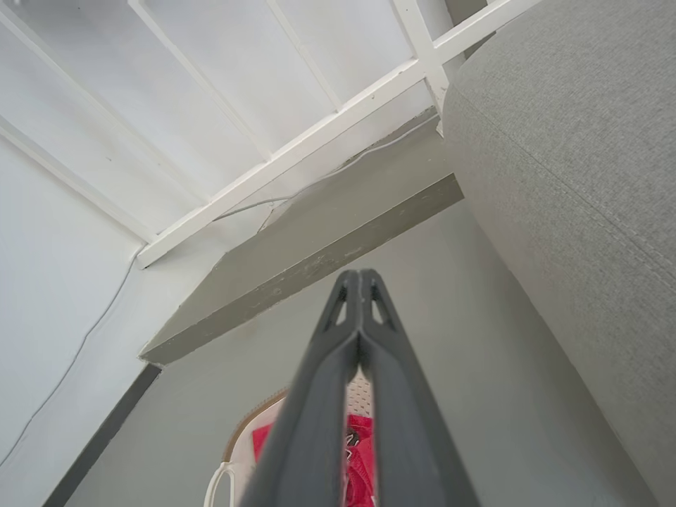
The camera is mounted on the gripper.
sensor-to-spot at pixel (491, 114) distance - 318 millimetres
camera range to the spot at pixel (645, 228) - 174 millimetres
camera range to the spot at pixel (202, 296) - 984 millimetres
